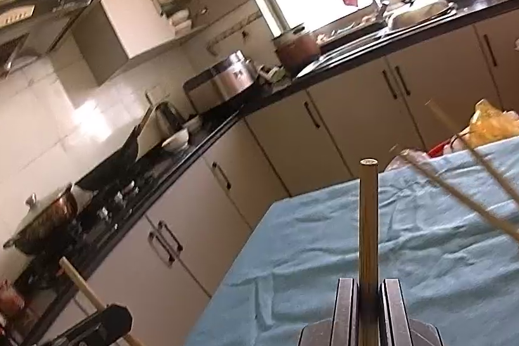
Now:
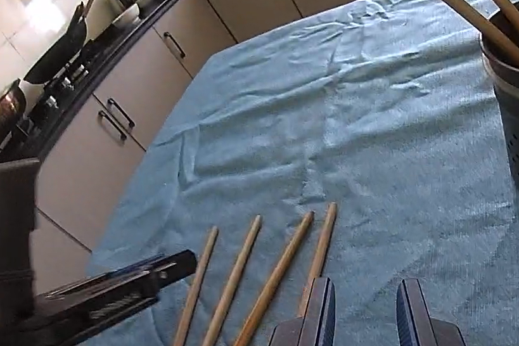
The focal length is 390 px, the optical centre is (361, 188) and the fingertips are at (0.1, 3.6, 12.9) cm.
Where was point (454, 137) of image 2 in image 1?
[495, 301]
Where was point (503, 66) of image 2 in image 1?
out of view
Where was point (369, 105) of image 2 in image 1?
[427, 272]
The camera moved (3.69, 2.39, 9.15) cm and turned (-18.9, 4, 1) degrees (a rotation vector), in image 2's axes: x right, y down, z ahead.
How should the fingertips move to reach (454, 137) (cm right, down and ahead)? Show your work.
In image 1: (495, 301)
Lens distortion: too large to triangulate
Depth ≈ 28.4 cm
Right of the camera ≈ 6.9 cm
Down from the camera ≈ -3.8 cm
From the fingertips = (right, down, depth) − fingertips = (6.9, -3.8, 28.4) − (0.1, 3.6, 12.9) = (6.8, -7.4, 15.5) cm
If I closed now, would that point be between the fingertips? no
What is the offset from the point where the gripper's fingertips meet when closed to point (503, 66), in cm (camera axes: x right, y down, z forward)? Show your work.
In image 1: out of view, so can't triangulate
Depth ≈ 16.0 cm
Right of the camera ≈ 6.4 cm
Down from the camera ≈ -5.5 cm
From the fingertips = (right, down, depth) − fingertips = (6.4, -5.5, 16.0) − (0.1, 3.6, 12.9) = (6.3, -9.1, 3.1) cm
If I closed now, would that point be between the fingertips? no
